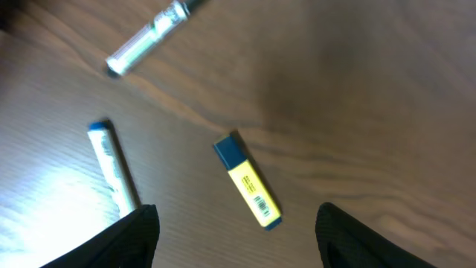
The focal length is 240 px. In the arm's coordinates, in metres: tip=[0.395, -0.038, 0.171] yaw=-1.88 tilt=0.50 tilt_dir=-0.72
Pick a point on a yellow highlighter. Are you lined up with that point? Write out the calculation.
Yellow highlighter: pixel (249, 188)
Going straight down, the gripper lands at: (202, 169)
Error right in the picture ≈ 0.049 m
Error up in the picture ≈ -0.019 m
Picture right, in the arm's axes = (cos(yaw), sin(yaw)) = (cos(-1.88), sin(-1.88)) = (-0.304, -0.953)
Picture up, in the arm's axes = (-sin(yaw), cos(yaw)) = (0.953, -0.304)
Move = error right × picture right + error up × picture up = 0.049 × (-0.304, -0.953) + (-0.019) × (0.953, -0.304) = (-0.033, -0.041) m
Target = tip + move = (0.395, -0.038) + (-0.033, -0.041) = (0.362, -0.079) m
Length of the move = √((-0.033)² + (-0.041)²) = 0.053 m
Lined up (within 0.02 m)? 0.053 ≥ 0.02, so no
